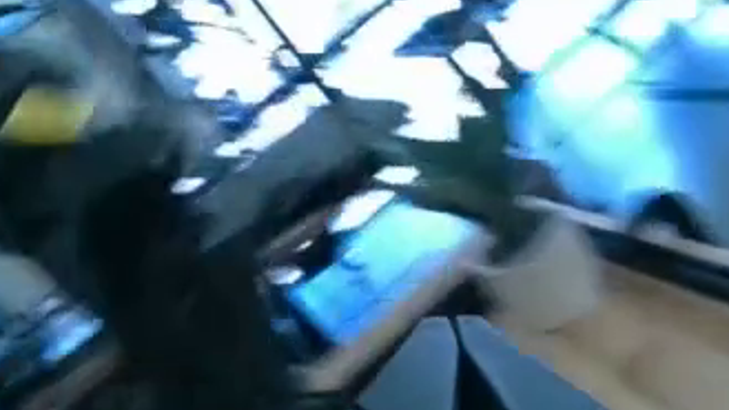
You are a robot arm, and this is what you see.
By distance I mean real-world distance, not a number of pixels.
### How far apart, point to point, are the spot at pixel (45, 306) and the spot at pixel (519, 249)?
About 300 cm, straight-line.

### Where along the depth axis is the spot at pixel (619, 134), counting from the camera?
Its depth is about 298 cm.

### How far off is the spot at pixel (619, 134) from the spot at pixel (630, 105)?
Straight line: 22 cm.

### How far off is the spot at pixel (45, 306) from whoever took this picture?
317 cm.

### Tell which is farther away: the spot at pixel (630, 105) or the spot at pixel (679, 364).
I'd go with the spot at pixel (630, 105).

